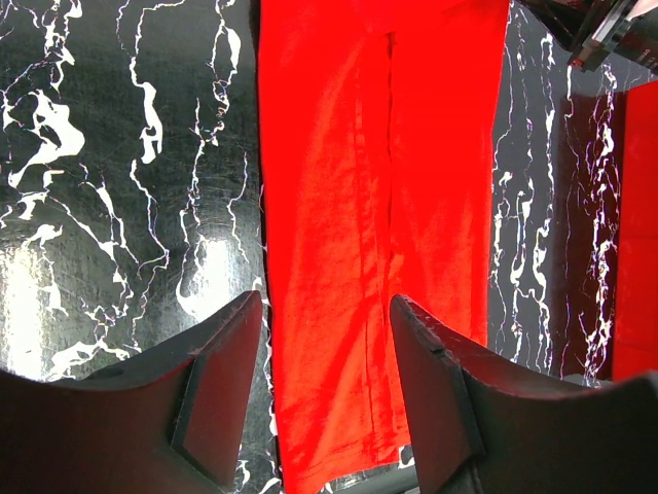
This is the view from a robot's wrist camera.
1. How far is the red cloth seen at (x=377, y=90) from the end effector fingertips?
About 24.8 cm straight-line.
